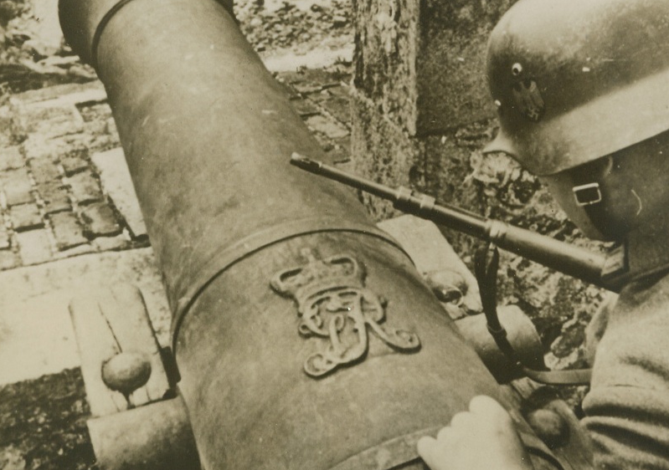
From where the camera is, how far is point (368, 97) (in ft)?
11.0

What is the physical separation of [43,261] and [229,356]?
8.37ft

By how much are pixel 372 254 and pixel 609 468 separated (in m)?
0.80

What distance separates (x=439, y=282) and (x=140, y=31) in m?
1.39

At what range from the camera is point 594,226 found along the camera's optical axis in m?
1.46

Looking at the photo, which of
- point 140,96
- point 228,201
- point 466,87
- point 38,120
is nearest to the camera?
point 228,201

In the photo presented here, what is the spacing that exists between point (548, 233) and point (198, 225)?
1792 mm

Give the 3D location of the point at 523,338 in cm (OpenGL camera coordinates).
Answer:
(65, -35, -237)

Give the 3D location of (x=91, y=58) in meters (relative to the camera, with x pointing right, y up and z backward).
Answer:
(-0.94, 0.69, -2.73)

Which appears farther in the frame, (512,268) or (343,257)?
(512,268)

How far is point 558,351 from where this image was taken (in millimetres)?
3446

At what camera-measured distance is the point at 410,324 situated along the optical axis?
1646 millimetres

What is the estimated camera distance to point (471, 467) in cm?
130

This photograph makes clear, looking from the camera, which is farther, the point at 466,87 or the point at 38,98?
the point at 38,98

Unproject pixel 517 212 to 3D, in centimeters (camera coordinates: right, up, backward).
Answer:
(82, 10, -310)

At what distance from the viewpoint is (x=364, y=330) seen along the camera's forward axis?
5.13 feet

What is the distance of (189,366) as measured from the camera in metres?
1.83

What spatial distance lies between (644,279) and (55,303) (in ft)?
9.66

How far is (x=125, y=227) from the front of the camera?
4.23 meters

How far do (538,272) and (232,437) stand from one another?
2.04 meters

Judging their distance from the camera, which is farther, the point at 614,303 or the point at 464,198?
the point at 464,198

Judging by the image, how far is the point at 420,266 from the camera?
2786 mm

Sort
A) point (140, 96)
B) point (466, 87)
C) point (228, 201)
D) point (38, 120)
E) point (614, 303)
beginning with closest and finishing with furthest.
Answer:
1. point (614, 303)
2. point (228, 201)
3. point (140, 96)
4. point (466, 87)
5. point (38, 120)
